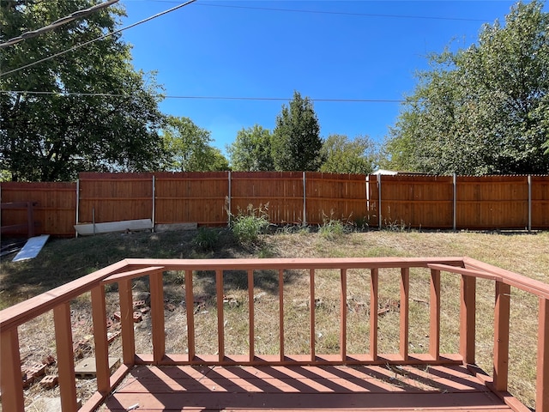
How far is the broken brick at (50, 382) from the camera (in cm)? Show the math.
Edges: (39, 382), (58, 382)
Actual size ≈ 14.5 cm
Size in pixels = 58 - 39 = 19 px
Focal length ≈ 260 px
Depth = focal length · actual size / size in pixels = 260 · 14.5 / 19 = 198.4 cm
